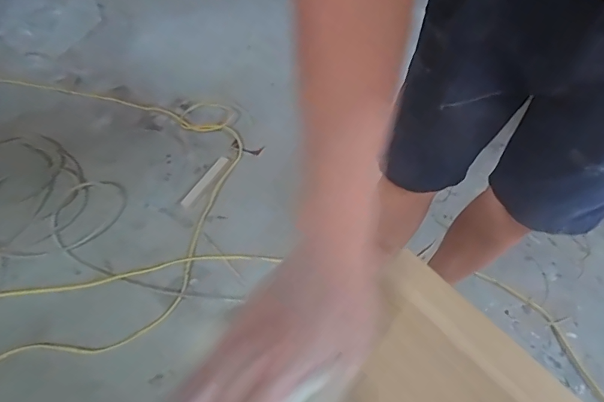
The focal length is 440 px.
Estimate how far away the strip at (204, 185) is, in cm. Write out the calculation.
Edges: (226, 157), (182, 206)
Physical span: about 20.0 cm
Span in pixels = sqrt((226 - 182)^2 + (206 - 157)^2) = 66 px
Depth = focal length * physical span / span in pixels = 440 * 20.0 / 66 = 133.3 cm
